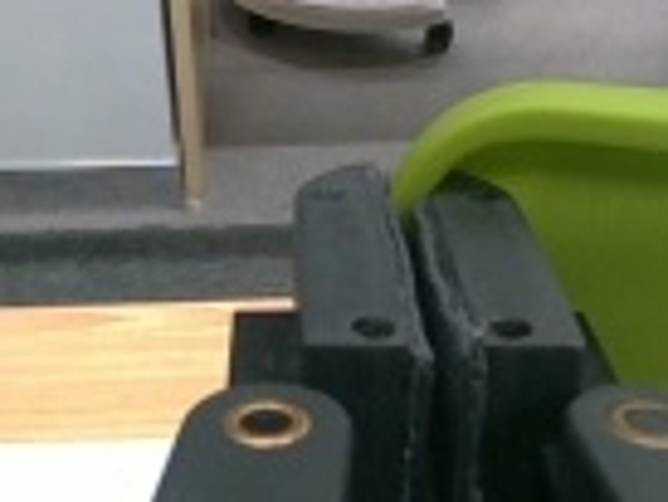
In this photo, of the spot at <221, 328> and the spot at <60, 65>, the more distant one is the spot at <60, 65>.
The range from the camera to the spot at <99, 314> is 0.46 m.
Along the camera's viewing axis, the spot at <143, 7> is 1.36 m out.
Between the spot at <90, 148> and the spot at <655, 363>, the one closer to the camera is the spot at <655, 363>.
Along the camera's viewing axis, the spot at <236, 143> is 1.71 m out.
